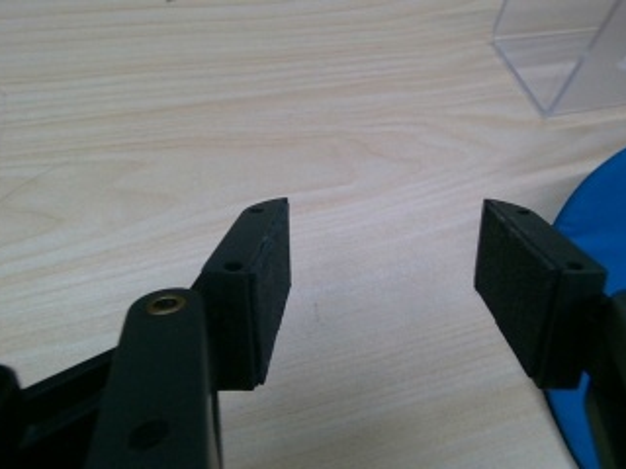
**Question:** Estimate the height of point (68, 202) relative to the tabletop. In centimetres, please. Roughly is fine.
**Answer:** Its height is 0 centimeters.

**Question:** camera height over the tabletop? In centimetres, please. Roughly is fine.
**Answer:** The camera is at 15 centimeters.

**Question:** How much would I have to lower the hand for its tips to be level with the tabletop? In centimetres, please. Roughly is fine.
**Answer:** The drop is 6 centimeters.

